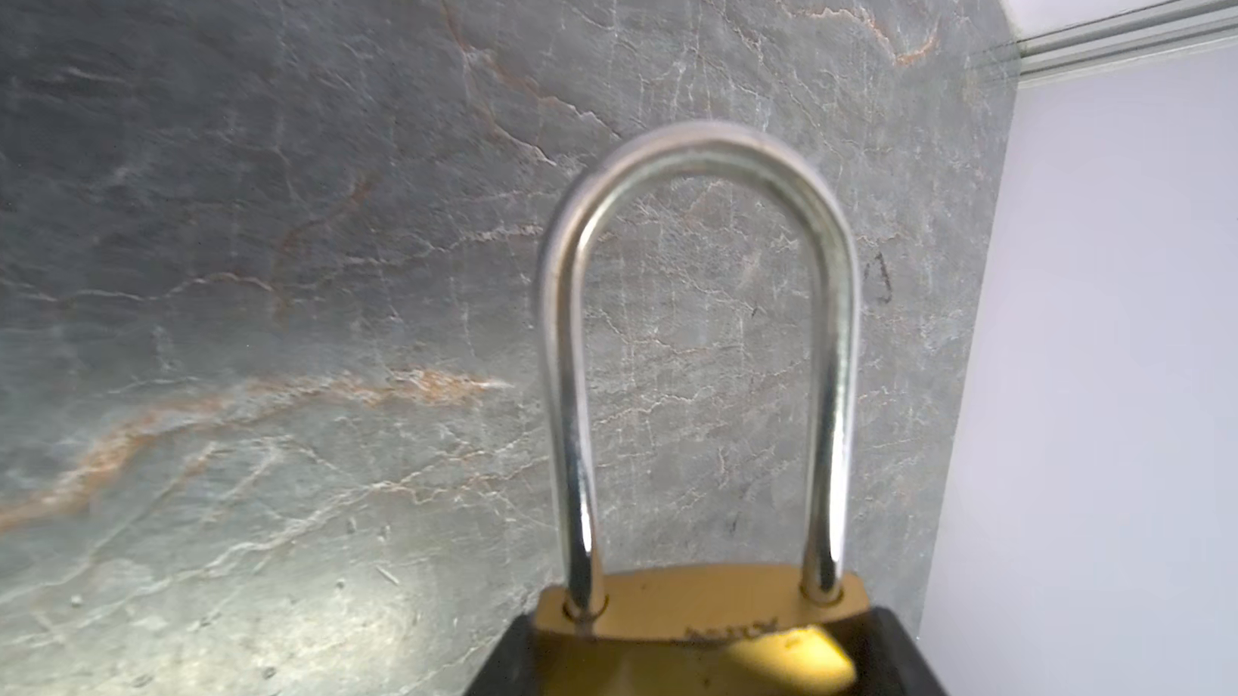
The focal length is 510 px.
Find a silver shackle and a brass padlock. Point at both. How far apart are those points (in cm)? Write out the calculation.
Silver shackle: at (705, 146), depth ~ 6.8 cm
Brass padlock: at (694, 672), depth ~ 7.5 cm
Gap across the image ~ 6.9 cm
Depth gap = 7.5 - 6.8 = 0.7 cm
Distance = sqrt(gap across the image**2 + depth gap**2) = sqrt(6.9**2 + 0.7**2) = 6.9 cm
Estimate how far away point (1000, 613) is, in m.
0.537
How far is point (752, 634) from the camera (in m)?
0.076
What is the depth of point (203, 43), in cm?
12.3
